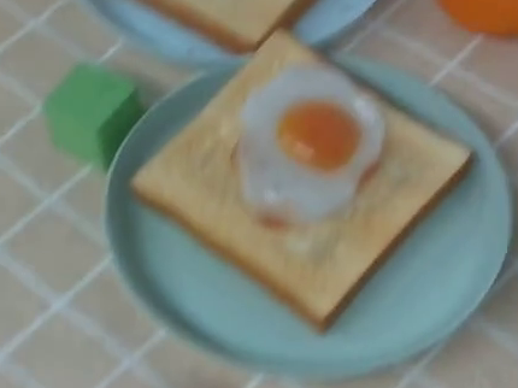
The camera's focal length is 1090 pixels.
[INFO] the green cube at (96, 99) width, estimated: 42 millimetres.
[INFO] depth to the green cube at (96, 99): 534 millimetres.
